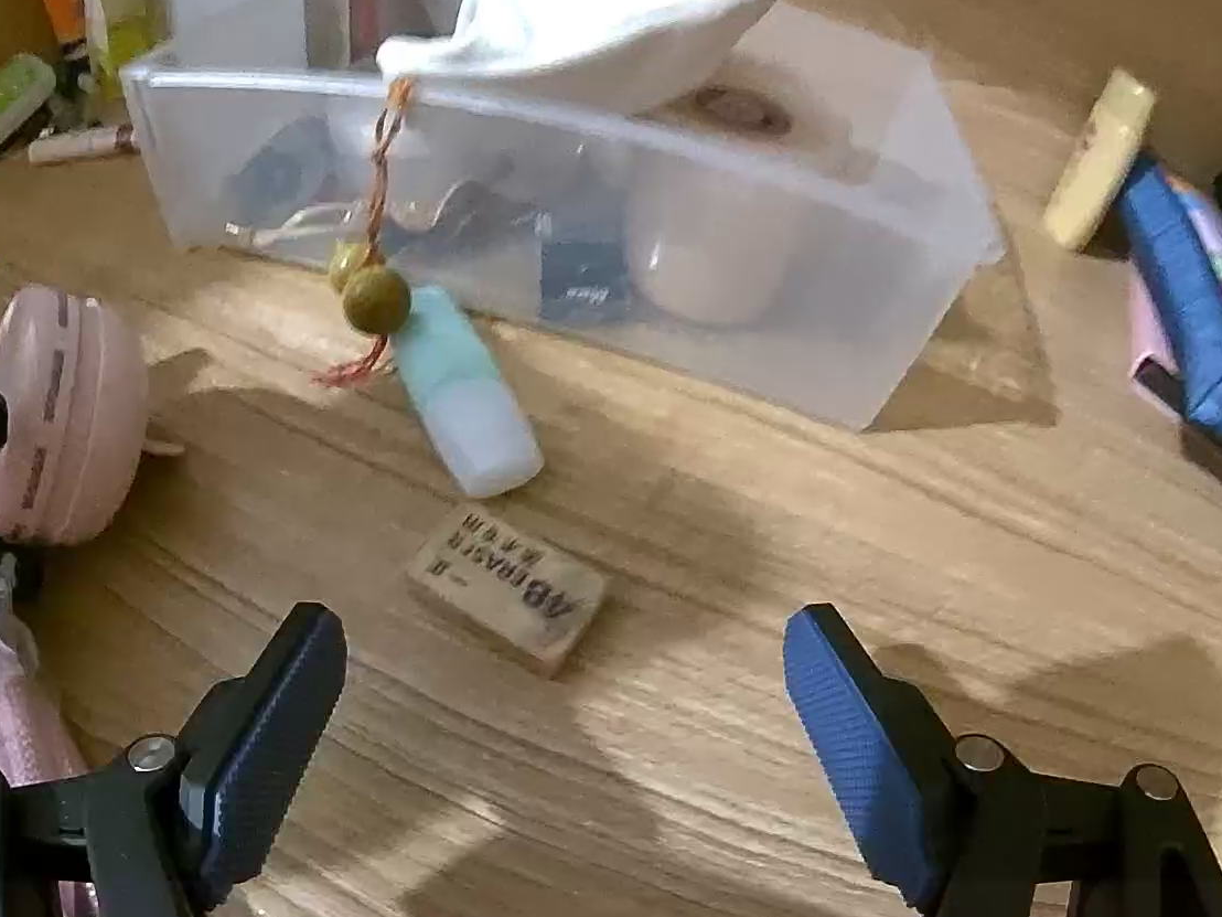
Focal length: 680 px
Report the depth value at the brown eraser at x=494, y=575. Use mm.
I'd say 141 mm.
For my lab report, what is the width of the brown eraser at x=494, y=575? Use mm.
Maybe 23 mm.
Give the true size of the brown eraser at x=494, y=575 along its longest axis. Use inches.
Roughly 1.5 in.
